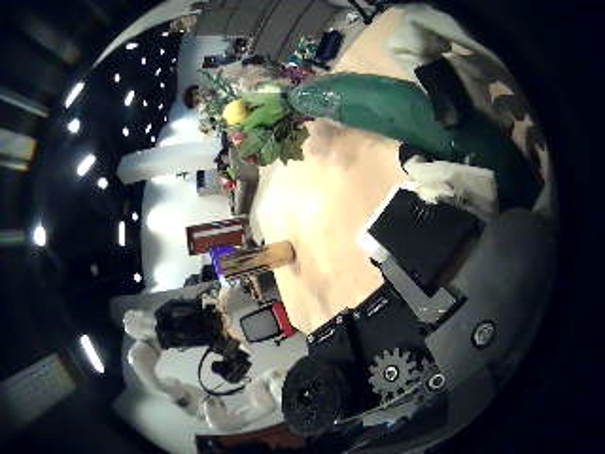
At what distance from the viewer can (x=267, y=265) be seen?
51.2 cm

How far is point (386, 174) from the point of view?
23.2 centimetres

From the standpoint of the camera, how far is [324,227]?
415 millimetres

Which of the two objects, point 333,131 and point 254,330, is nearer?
point 333,131

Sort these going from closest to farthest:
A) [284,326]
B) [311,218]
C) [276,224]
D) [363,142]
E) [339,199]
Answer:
[363,142] → [339,199] → [311,218] → [276,224] → [284,326]

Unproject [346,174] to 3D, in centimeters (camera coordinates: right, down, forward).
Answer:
(11.3, -11.2, 31.2)

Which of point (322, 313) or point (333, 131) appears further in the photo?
point (322, 313)

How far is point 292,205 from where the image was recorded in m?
0.56

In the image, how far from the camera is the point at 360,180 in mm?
285

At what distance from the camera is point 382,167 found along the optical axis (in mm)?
235

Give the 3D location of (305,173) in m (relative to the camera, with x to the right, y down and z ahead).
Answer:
(0.024, -0.163, 0.449)

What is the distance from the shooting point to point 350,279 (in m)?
0.35

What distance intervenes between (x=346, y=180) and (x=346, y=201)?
0.160 ft

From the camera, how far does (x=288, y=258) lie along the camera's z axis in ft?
1.81

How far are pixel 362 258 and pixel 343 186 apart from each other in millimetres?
176

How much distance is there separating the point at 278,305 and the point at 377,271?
179.0 cm

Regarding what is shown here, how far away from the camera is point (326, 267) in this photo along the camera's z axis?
437mm

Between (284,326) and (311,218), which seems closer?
(311,218)

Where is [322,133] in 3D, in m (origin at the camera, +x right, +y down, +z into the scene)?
(0.067, -0.246, 0.350)

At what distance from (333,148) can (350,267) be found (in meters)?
0.31

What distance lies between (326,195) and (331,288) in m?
0.29

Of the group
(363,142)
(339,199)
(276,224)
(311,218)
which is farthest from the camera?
(276,224)
